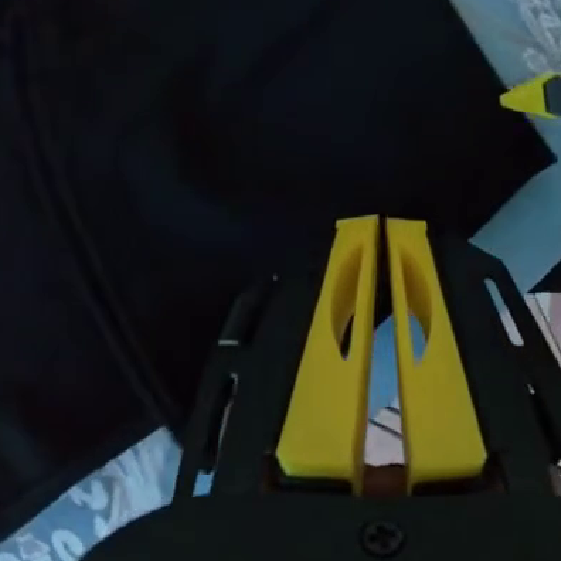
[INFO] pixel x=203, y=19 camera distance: 0.255 m
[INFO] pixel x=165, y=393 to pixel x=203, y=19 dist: 0.252 m
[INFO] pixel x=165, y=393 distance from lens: 0.228 m
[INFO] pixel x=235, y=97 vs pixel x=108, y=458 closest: pixel x=108, y=458
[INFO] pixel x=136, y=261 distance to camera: 0.233 m
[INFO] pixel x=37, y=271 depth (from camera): 0.219 m
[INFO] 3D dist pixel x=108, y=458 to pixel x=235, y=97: 0.240 m
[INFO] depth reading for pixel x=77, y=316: 0.222 m
